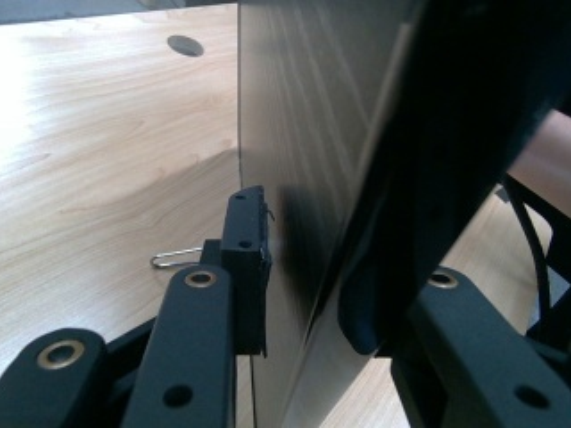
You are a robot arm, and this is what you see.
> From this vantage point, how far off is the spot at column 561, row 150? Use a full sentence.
The spot at column 561, row 150 is at a depth of 0.379 m.
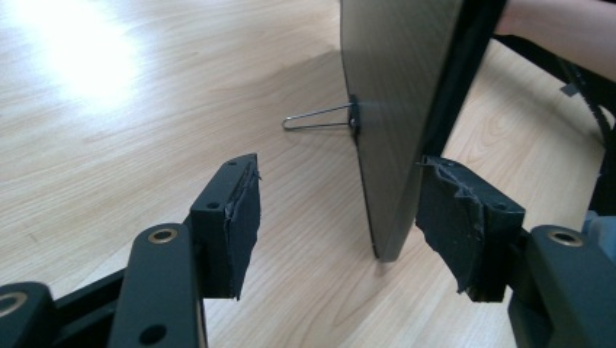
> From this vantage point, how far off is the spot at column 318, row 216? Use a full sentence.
The spot at column 318, row 216 is at a depth of 0.255 m.
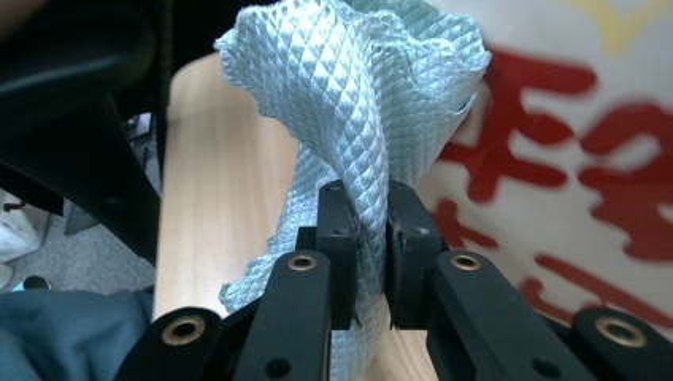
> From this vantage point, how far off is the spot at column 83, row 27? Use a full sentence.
The spot at column 83, row 27 is at a depth of 0.230 m.
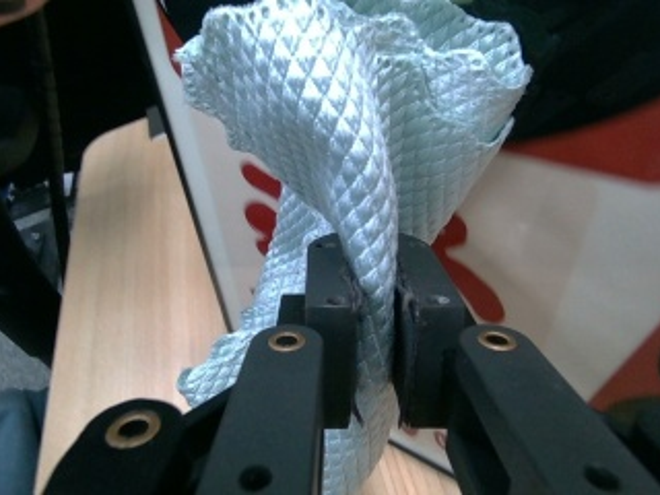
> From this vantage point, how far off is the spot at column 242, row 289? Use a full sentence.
The spot at column 242, row 289 is at a depth of 0.192 m.
